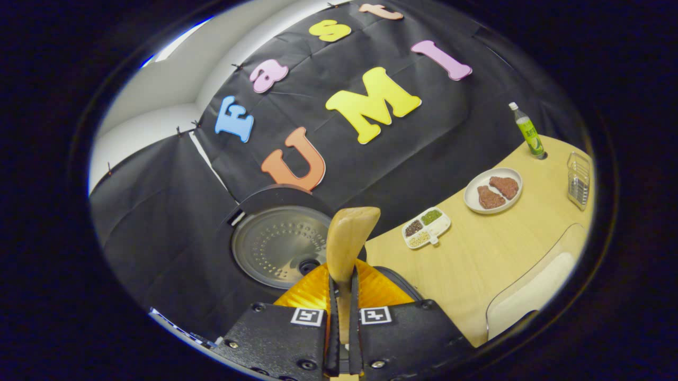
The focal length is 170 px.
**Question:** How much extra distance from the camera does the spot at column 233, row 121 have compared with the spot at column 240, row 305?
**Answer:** approximately 18.7 cm

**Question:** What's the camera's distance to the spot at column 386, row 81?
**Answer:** approximately 57.1 cm

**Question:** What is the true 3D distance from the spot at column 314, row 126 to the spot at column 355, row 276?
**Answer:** approximately 73.6 cm

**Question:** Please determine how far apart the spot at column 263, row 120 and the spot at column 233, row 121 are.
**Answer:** approximately 21.1 cm

